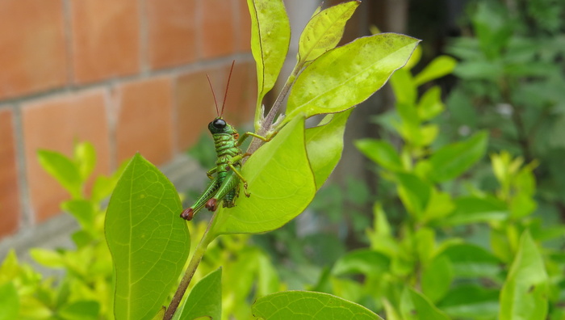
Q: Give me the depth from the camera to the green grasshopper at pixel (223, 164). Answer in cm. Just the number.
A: 22.7
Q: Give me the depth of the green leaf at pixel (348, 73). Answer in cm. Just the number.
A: 22.9
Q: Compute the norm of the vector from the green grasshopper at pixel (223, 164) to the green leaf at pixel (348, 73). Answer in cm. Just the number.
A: 3.9
